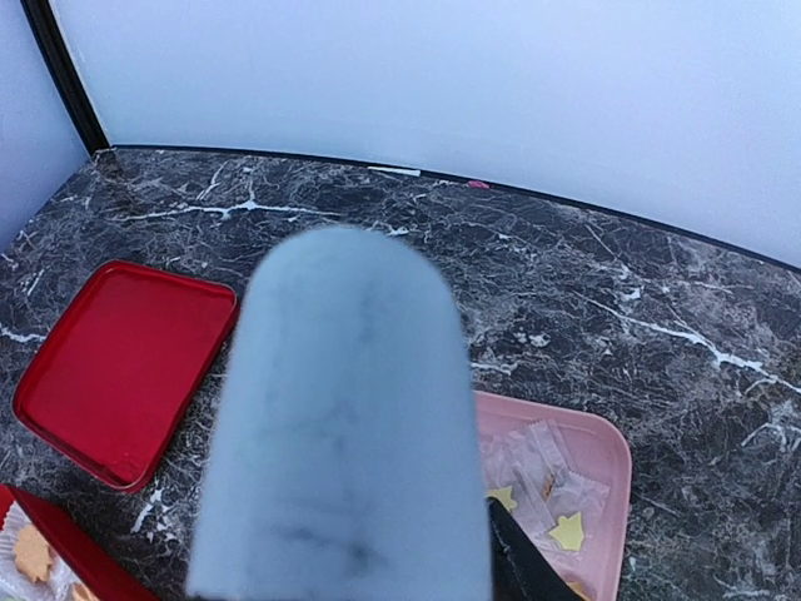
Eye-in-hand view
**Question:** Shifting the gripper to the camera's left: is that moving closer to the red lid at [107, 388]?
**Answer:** yes

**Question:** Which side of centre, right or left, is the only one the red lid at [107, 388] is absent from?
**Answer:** right

